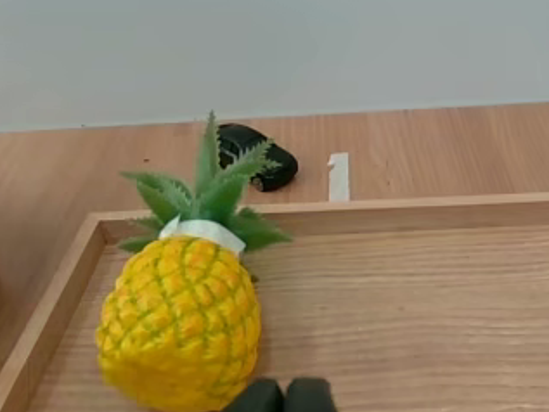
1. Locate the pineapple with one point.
x=180, y=321
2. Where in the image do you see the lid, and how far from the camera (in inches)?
Not in view
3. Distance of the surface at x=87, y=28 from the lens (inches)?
18.5
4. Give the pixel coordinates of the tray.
x=497, y=326
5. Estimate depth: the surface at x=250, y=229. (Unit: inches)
11.7
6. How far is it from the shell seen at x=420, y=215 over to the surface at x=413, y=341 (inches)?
Shell not found
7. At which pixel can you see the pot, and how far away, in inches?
No pot in this image
